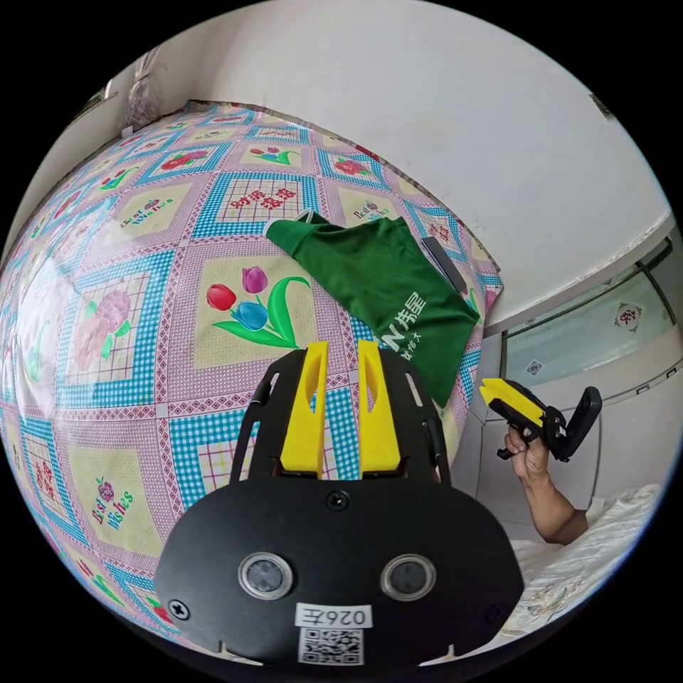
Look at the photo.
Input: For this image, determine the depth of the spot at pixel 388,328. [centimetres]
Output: Looks like 33.5 cm.
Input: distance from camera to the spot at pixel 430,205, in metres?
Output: Approximately 0.556 m.
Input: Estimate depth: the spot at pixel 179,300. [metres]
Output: It's 0.227 m away.
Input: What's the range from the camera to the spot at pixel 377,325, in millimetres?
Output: The depth is 326 mm.
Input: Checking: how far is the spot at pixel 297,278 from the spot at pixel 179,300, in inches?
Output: They're about 7.3 in apart.
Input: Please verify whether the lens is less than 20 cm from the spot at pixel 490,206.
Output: no
